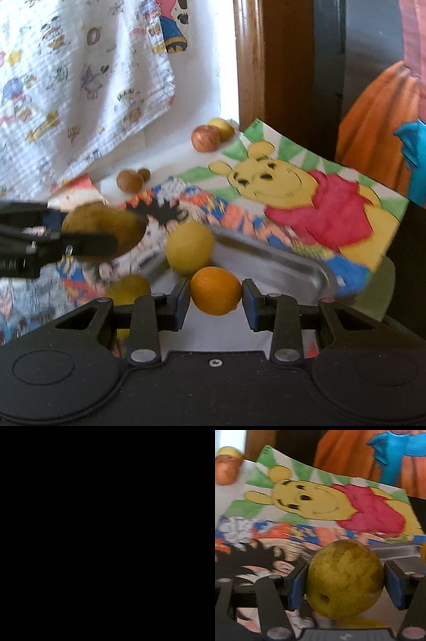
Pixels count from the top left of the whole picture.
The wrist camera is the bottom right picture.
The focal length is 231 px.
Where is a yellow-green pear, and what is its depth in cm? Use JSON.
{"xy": [344, 579], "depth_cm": 12.1}
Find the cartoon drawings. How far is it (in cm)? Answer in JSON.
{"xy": [313, 500], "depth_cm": 45.5}
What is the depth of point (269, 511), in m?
0.383
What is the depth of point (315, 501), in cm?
45.4
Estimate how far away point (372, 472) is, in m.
0.786
